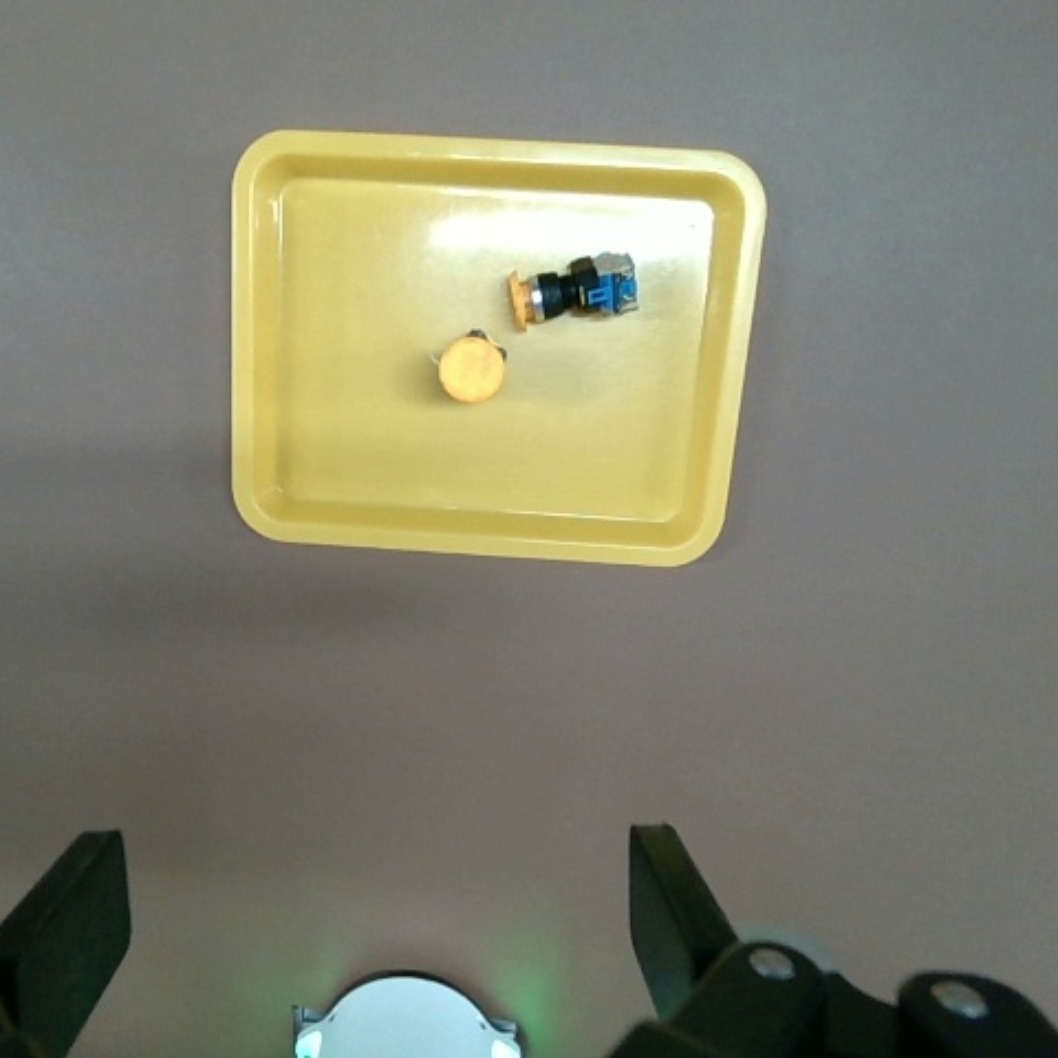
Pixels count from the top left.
The width across the shallow yellow plastic tray @ x=378, y=243 works out to 33 centimeters.
